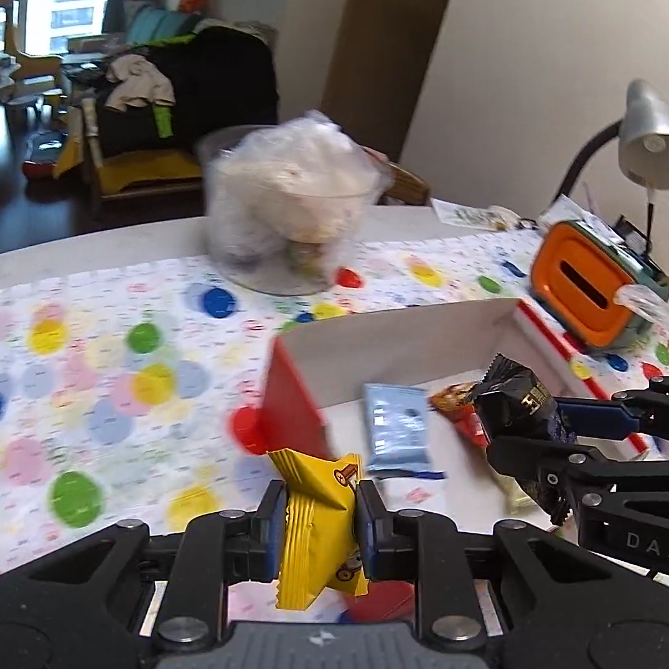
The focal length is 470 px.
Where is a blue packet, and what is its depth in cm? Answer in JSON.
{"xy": [397, 427], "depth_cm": 41.8}
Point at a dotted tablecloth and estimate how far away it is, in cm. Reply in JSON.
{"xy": [89, 364], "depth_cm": 42.5}
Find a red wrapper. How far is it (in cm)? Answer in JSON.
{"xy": [457, 405], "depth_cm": 45.3}
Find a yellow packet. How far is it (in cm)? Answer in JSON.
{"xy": [317, 526], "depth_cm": 13.6}
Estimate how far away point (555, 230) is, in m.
0.615
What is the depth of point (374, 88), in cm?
210.0
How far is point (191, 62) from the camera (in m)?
1.537
